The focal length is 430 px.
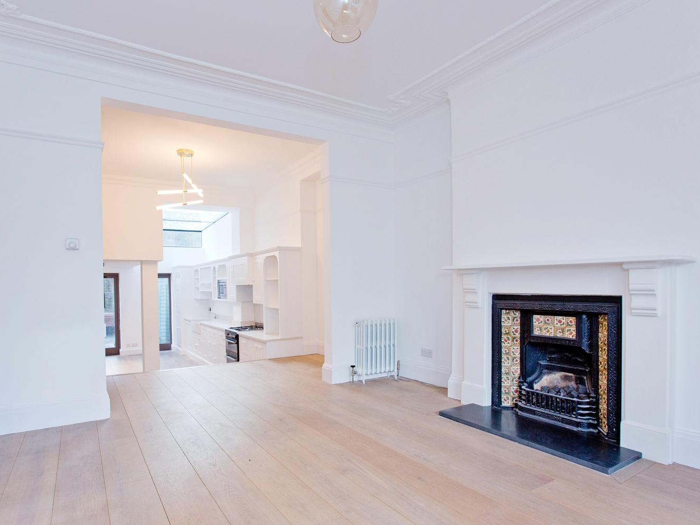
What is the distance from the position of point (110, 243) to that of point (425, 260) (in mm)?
5549

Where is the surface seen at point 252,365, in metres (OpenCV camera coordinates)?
(-1.34, 1.40, 5.80)

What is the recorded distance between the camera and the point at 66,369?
3.42 metres

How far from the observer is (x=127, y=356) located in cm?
1104

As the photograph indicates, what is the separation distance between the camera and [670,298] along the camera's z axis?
267 centimetres

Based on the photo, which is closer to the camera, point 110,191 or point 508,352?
point 508,352

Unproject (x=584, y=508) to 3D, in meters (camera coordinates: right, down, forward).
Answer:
(1.16, 1.22, 2.15)

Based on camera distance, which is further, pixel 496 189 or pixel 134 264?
pixel 134 264

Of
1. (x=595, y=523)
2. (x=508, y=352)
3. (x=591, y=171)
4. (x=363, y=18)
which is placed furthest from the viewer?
(x=508, y=352)

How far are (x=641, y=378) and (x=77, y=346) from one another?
4165 mm

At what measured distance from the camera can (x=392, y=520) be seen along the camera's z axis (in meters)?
2.04

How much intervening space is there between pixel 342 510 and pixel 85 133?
3.48 metres

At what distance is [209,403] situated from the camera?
3.95 metres

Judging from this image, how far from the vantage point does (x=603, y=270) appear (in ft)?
9.90

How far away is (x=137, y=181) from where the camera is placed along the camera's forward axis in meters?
7.54

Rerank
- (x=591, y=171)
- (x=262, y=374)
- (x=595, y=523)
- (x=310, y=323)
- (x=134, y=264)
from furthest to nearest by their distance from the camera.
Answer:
(x=134, y=264) > (x=310, y=323) > (x=262, y=374) > (x=591, y=171) > (x=595, y=523)

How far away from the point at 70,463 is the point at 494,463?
8.81 feet

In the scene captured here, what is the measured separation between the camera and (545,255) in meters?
3.44

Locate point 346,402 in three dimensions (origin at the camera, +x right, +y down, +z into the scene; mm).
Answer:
(-37, 1324, 4020)

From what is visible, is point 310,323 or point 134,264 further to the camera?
point 134,264

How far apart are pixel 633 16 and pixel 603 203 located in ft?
4.11

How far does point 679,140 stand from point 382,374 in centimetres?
355

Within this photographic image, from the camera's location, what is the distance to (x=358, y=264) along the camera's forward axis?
5.07 m
